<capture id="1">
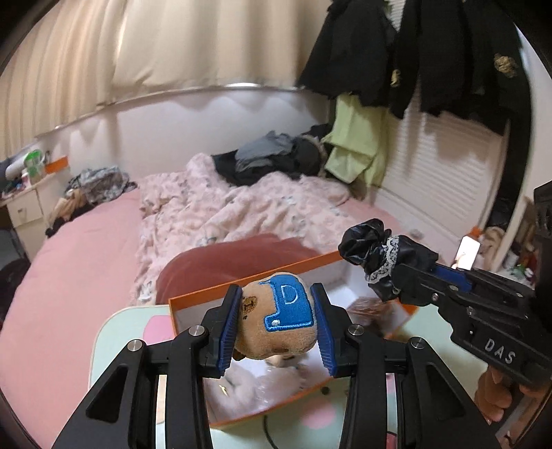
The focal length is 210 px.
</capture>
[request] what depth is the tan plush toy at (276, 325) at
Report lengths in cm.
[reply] Approximately 9.8 cm.
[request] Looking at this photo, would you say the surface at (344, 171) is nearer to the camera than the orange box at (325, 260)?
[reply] No.
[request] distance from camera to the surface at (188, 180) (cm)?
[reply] Approximately 83.8 cm.
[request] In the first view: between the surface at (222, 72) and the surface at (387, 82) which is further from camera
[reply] The surface at (222, 72).
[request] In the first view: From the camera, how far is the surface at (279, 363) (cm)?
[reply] Approximately 19.3 cm.
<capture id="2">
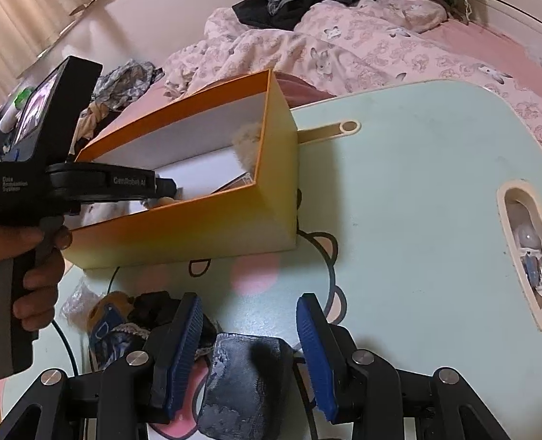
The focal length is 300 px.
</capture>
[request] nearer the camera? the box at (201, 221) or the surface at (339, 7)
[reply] The box at (201, 221).
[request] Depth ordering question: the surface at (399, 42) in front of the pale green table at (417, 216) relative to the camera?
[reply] No.
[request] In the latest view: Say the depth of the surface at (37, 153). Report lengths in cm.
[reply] Approximately 13.4 cm.
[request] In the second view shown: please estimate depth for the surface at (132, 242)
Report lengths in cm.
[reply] Approximately 20.8 cm.
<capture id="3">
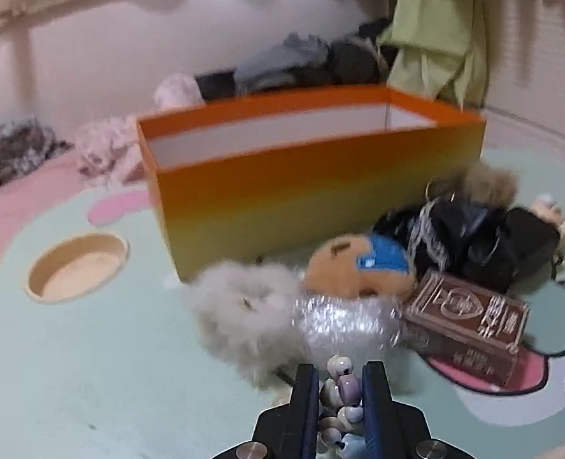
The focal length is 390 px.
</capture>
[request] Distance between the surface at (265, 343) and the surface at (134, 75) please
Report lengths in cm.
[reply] Approximately 140.8 cm.
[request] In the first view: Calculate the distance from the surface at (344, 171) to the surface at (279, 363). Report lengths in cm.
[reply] Approximately 101.5 cm.
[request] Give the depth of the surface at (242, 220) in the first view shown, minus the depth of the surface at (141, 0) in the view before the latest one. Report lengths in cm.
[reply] -40.6 cm.
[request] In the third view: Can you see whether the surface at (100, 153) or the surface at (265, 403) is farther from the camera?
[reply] The surface at (100, 153).
